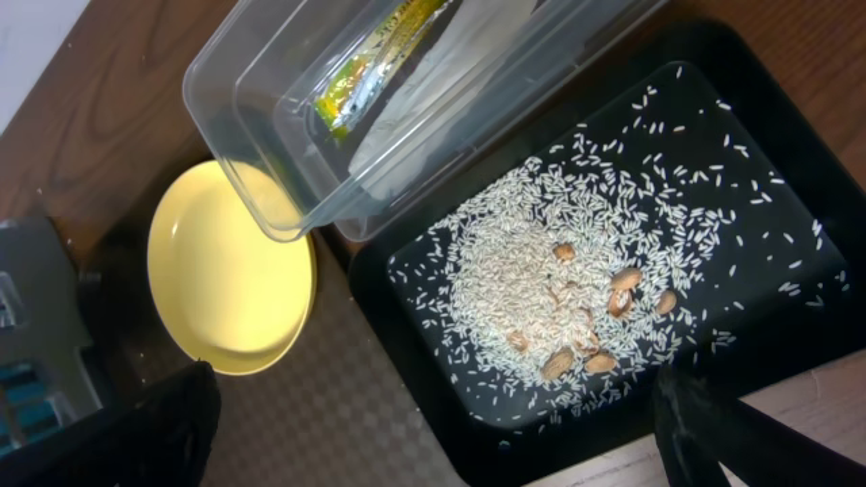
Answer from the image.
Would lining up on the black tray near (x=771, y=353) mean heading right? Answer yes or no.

Yes

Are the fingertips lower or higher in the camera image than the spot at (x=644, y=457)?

Higher

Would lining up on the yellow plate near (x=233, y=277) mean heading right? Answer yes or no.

No

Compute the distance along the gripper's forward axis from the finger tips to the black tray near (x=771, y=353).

13.0 cm

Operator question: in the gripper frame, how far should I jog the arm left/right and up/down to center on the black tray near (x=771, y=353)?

19.6 cm to the right, then 9.1 cm down

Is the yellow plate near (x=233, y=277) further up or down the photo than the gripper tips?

Up

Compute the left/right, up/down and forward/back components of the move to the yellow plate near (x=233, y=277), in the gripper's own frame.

17.9 cm to the left, then 12.3 cm down, then 27.3 cm forward

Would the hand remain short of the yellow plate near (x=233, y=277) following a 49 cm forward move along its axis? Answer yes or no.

No

